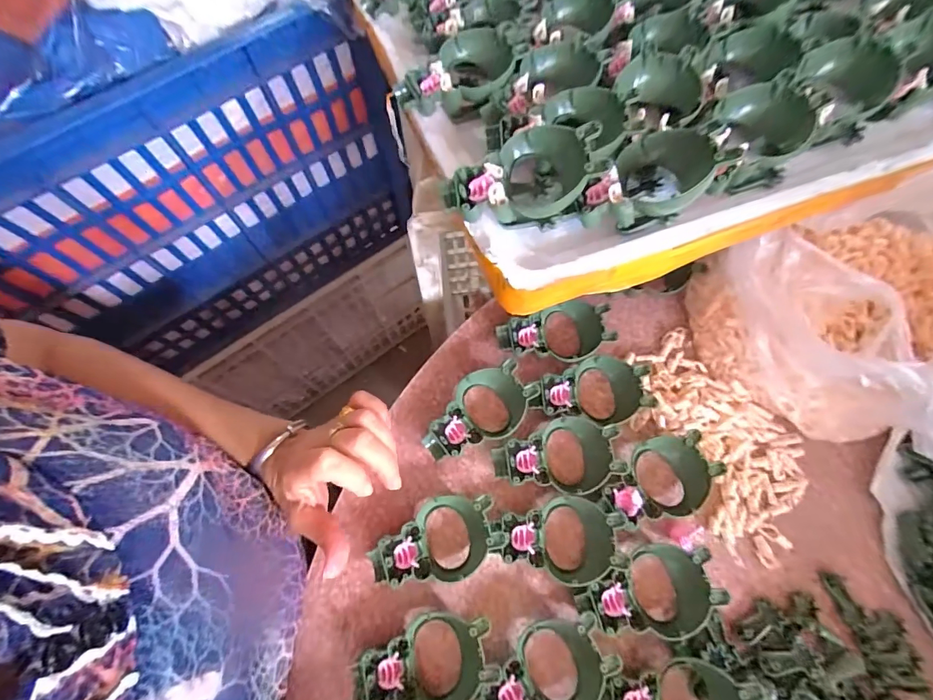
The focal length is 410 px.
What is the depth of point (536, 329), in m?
0.364
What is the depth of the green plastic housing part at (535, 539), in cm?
31.8
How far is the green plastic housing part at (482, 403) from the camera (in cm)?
35.4
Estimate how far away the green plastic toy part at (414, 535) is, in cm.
31.9
